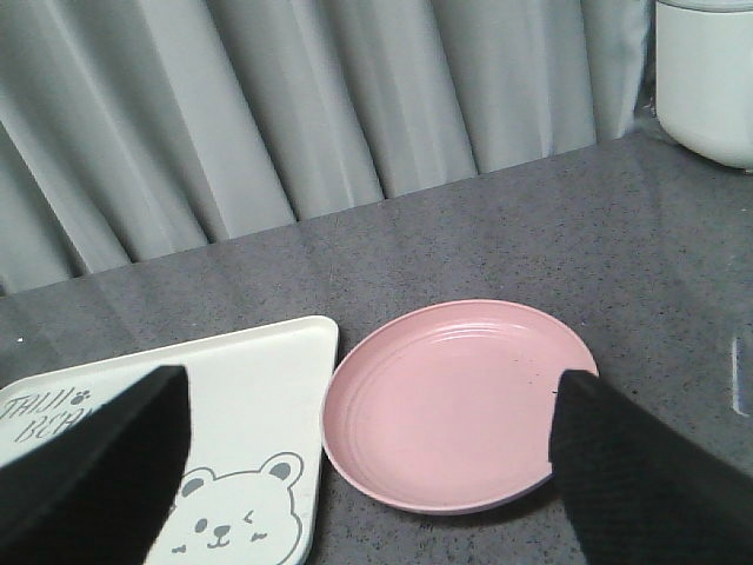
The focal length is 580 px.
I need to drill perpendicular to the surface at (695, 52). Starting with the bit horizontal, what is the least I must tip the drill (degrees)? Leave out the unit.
1
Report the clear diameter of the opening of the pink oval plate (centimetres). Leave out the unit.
19
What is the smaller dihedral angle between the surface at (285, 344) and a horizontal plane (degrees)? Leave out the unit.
2
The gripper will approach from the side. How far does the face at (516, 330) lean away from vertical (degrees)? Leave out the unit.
56
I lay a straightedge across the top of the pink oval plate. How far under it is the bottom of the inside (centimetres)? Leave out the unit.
2
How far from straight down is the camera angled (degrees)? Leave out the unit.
59
